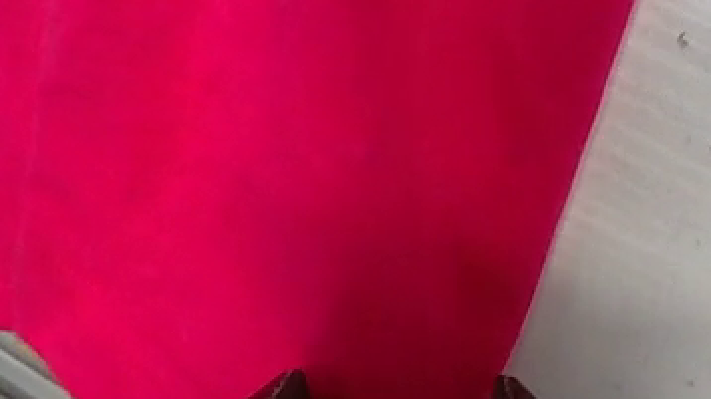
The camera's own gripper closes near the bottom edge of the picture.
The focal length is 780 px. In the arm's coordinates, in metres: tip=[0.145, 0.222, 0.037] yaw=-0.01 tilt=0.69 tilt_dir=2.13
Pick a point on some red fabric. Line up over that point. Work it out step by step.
Red fabric: pixel (219, 104)
Spot straight below the gripper: (409, 385)
Error right in the image ≈ -0.041 m
Error up in the image ≈ 0.053 m
Image right, in the arm's axes = (cos(yaw), sin(yaw)) = (cos(-0.01), sin(-0.01)) = (1.000, -0.010)
Image up, in the arm's axes = (-sin(yaw), cos(yaw)) = (0.010, 1.000)
Move = error right × image right + error up × image up = -0.041 × (1.000, -0.010) + 0.053 × (0.010, 1.000) = (-0.040, 0.053) m
New position = tip + move = (0.145, 0.222) + (-0.040, 0.053) = (0.105, 0.275) m
Distance to move = √((-0.040)² + 0.053²) = 0.066 m
Already lined up (within 0.02 m)? 0.066 ≥ 0.02, so no
